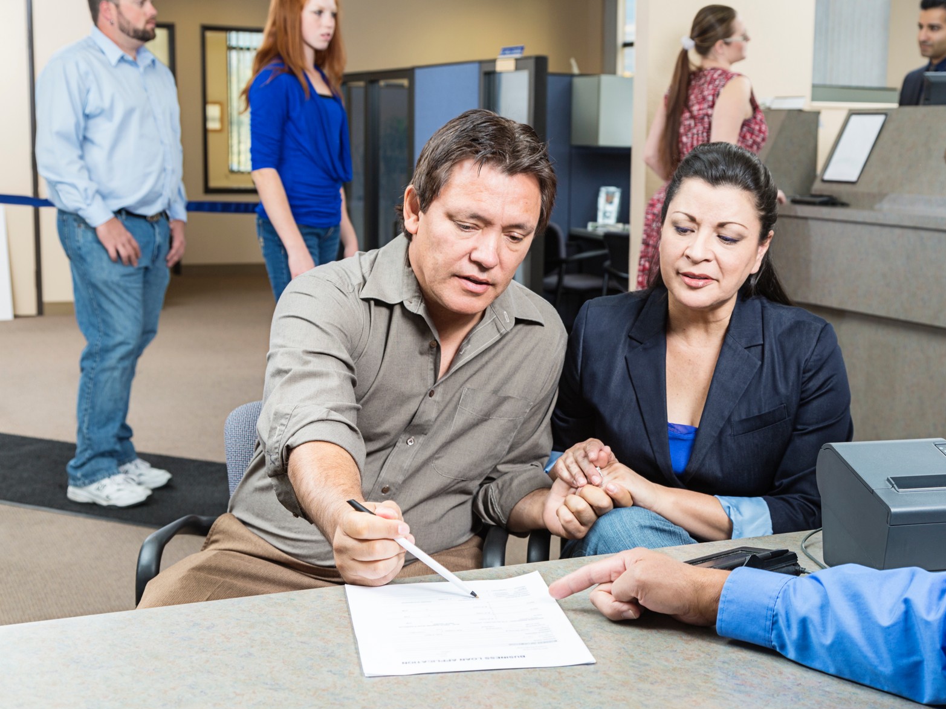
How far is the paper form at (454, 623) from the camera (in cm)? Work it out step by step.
Endpoints: (354, 634), (568, 618)
Physical span ~ 23.2 cm
Span in pixels = sqrt((568 - 354)**2 + (634 - 618)**2) = 215 px
Focal length ~ 1010 px
Distance from the camera = focal length * physical span / span in pixels = 1010 * 23.2 / 215 = 109.0 cm
